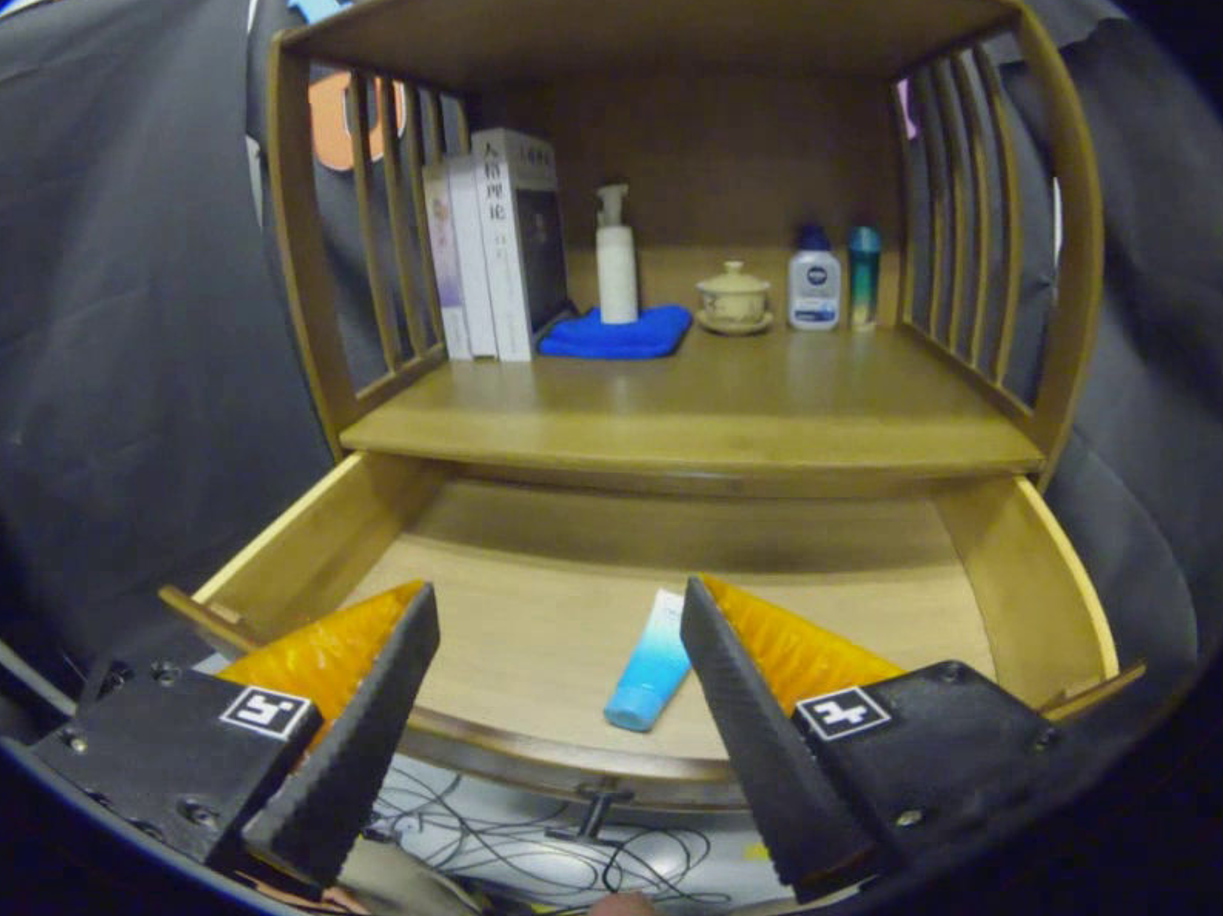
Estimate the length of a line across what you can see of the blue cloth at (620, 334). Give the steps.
Real size ~ 15.4 cm
Opposite edges: (543, 339), (686, 330)
Apparent size = sqrt((686 - 543)**2 + (339 - 330)**2) = 143 px
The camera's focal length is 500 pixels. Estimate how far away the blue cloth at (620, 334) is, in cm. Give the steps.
Depth = focal length * real size / apparent size = 500 * 15.4 / 143 = 53.8 cm
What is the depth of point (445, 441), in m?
0.34
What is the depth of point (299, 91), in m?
0.28
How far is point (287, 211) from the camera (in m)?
0.31
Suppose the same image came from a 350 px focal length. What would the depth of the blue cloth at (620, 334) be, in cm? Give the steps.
Depth = focal length * real size / apparent size = 350 * 15.4 / 143 = 37.7 cm
